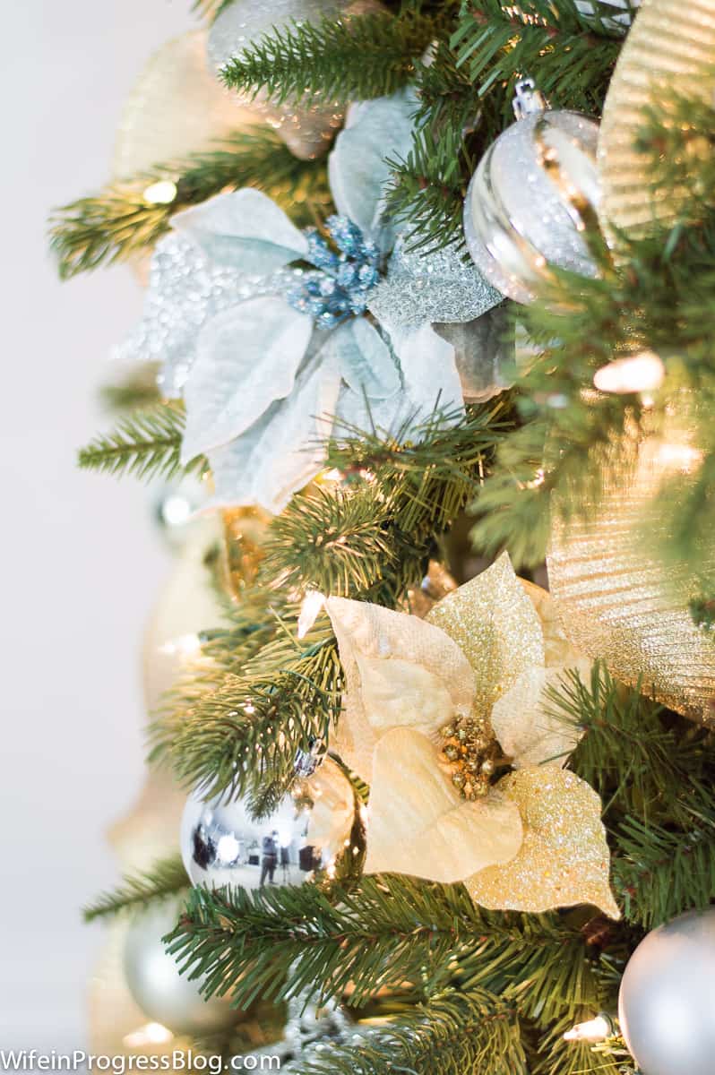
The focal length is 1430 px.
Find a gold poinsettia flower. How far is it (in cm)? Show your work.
Location: (464, 745)
Edges: (413, 616), (538, 909)
Size in the image = √((538 − 413)² + (909 − 616)²) = 319 px
True size ≈ 13.8 cm
Depth = focal length × true size ÷ size in the image = 1430 × 13.8 ÷ 319 = 61.9 cm
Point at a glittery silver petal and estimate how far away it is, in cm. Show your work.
Location: (186, 307)
Edges: (130, 361), (225, 267)
Size in the image = √((225 − 130)² + (361 − 267)²) = 134 px
True size ≈ 6.5 cm
Depth = focal length × true size ÷ size in the image = 1430 × 6.5 ÷ 134 = 69.4 cm
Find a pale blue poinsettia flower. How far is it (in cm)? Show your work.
Location: (302, 321)
Edges: (189, 459), (412, 98)
Size in the image = √((412 − 189)² + (459 − 98)²) = 424 px
True size ≈ 19.6 cm
Depth = focal length × true size ÷ size in the image = 1430 × 19.6 ÷ 424 = 66.1 cm
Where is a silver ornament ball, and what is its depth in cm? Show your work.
Location: (533, 198)
Edges: (510, 296), (553, 112)
Size in the image = √((553 − 510)² + (296 − 112)²) = 189 px
True size ≈ 7.0 cm
Depth = focal length × true size ÷ size in the image = 1430 × 7.0 ÷ 189 = 53.0 cm
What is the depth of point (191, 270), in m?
0.691
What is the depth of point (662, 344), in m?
0.446
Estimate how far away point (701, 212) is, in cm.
45.7
